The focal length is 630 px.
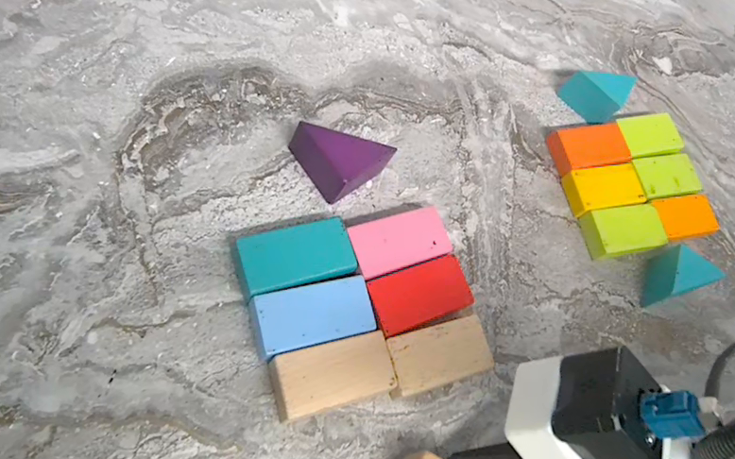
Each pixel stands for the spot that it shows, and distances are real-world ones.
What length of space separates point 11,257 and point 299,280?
131 mm

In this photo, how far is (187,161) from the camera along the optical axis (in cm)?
34.8

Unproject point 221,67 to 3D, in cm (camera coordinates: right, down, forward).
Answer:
(-8.5, -9.0, 37.7)

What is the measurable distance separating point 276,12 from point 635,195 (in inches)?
10.68

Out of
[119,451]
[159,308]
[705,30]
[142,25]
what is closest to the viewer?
[119,451]

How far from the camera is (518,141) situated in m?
0.44

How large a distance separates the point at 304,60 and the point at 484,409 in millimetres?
225

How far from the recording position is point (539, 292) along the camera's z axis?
397 millimetres

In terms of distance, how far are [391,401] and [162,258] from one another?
0.448 feet

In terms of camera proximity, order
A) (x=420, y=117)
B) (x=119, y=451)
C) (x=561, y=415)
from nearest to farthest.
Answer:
(x=561, y=415) < (x=119, y=451) < (x=420, y=117)

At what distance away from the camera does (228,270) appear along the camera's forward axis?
13.18 inches

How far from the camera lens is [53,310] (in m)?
0.30

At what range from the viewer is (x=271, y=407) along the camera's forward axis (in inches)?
12.46

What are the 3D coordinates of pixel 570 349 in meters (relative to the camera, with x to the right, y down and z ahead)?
(0.127, 0.069, 0.388)

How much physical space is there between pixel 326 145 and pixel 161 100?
93 mm

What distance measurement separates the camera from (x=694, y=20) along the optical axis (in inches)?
22.40

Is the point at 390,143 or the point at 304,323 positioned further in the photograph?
the point at 390,143

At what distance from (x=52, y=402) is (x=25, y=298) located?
46 millimetres

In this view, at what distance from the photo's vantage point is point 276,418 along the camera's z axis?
315 millimetres

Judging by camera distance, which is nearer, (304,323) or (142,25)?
(304,323)

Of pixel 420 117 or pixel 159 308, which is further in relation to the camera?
pixel 420 117

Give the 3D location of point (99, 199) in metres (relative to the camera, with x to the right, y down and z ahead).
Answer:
(-0.132, -0.015, 0.325)

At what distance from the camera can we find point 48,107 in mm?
333
